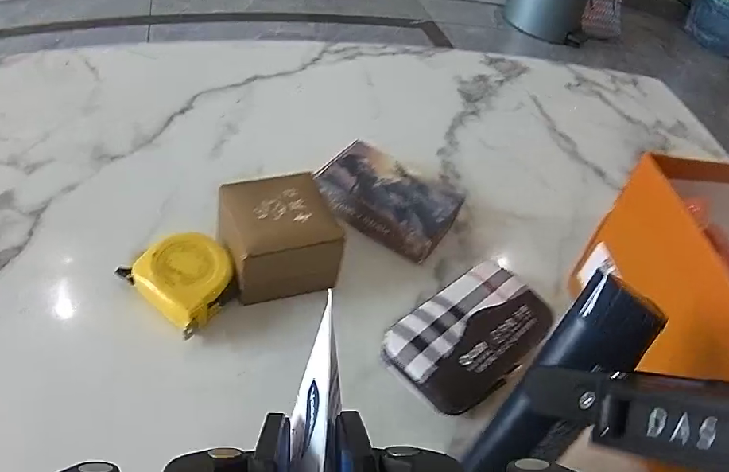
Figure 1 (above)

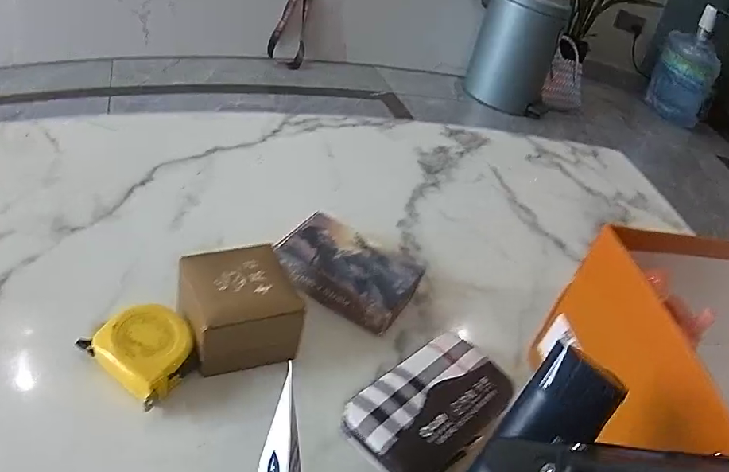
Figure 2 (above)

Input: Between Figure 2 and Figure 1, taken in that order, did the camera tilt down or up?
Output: down
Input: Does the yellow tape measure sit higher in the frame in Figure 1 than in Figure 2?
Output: yes
